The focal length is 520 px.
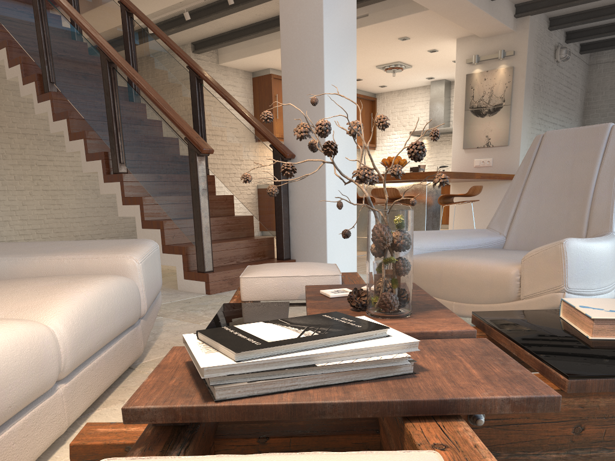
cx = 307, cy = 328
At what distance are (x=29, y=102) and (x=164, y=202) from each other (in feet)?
17.6

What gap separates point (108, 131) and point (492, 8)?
484cm

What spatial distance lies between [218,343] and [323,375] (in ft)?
0.63

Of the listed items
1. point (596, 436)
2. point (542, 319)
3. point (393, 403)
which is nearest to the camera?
point (393, 403)

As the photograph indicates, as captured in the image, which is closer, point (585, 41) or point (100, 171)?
point (100, 171)

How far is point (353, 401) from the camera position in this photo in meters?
0.83

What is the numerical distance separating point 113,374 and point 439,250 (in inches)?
64.6

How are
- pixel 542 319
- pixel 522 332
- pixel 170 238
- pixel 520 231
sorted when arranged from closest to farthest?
pixel 522 332
pixel 542 319
pixel 520 231
pixel 170 238

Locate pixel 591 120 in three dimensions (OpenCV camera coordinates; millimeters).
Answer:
(5121, -3731, 9428)

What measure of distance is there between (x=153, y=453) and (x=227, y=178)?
4375mm

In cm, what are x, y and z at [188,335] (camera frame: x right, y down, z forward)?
(-23, 2, 102)

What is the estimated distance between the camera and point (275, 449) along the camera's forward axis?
109 centimetres

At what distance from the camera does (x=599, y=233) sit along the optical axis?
7.64 feet

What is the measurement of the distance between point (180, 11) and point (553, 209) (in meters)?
6.12

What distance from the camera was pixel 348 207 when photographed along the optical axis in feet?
14.9

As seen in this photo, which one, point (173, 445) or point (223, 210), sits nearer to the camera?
point (173, 445)

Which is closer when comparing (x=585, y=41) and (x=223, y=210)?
(x=223, y=210)

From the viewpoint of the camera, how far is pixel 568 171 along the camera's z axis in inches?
99.6

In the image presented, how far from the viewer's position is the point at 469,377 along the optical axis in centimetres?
92

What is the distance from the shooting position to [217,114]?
4797 mm

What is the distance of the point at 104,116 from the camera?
14.4ft

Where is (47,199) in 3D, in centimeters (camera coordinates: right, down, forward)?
(-409, -202, 823)

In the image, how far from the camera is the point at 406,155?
1118 centimetres
